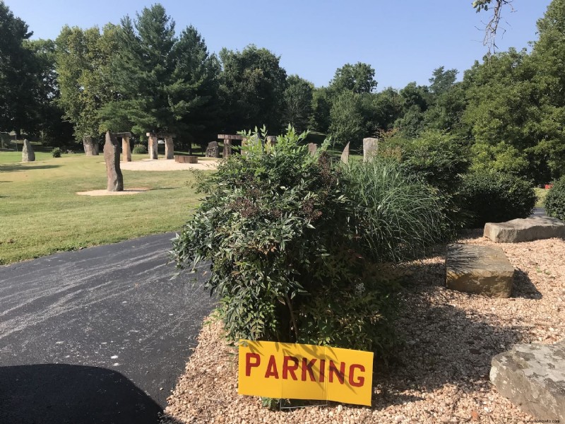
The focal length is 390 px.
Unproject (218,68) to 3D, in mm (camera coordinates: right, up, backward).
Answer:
(-7731, 17298, -47438)

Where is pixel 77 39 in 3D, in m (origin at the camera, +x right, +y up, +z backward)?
(-22.35, 18.81, -42.72)

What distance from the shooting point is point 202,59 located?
128 ft

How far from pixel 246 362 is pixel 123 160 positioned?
2686cm

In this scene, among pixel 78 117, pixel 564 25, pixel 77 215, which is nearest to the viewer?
pixel 77 215

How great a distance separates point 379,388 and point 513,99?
15.7 metres

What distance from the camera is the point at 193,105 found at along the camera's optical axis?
112 feet

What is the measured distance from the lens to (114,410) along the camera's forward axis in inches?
106

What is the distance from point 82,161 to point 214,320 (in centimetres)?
2603

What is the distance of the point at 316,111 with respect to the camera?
204 feet

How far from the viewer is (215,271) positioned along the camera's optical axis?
268 centimetres

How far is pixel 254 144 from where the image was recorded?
296 centimetres

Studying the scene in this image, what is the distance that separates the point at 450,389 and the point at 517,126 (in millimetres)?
15171

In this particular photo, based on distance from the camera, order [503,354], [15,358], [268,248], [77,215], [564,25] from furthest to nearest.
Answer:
[564,25] > [77,215] > [15,358] > [503,354] > [268,248]

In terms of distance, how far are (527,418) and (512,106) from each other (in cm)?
1579

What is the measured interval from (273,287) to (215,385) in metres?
1.05

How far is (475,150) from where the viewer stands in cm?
1539

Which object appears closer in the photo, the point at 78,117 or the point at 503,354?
the point at 503,354

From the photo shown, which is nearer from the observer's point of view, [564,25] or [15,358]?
[15,358]

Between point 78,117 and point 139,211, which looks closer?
point 139,211

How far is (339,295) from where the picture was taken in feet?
8.87

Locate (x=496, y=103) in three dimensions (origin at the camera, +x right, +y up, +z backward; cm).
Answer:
(820, 415, -1501)

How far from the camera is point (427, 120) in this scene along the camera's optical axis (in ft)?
142
